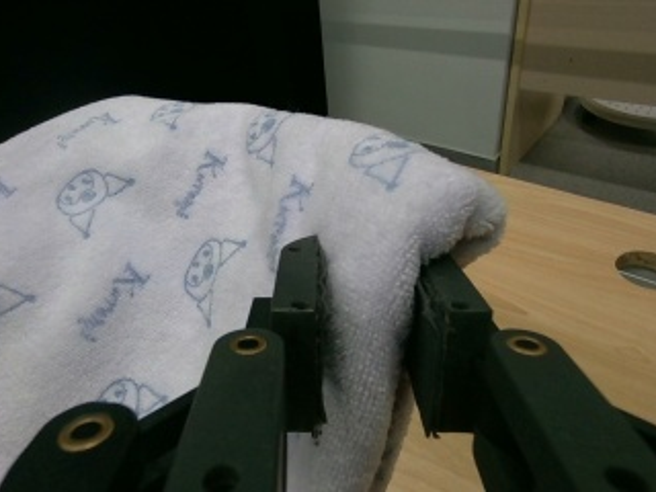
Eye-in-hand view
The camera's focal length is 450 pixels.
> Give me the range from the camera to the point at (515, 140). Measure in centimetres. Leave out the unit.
148.9
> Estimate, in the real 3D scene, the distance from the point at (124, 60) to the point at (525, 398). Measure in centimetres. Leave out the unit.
122.2
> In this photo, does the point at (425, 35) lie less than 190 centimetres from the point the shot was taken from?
yes
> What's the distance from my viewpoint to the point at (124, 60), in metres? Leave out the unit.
1.061
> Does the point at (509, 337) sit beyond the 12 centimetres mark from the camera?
no
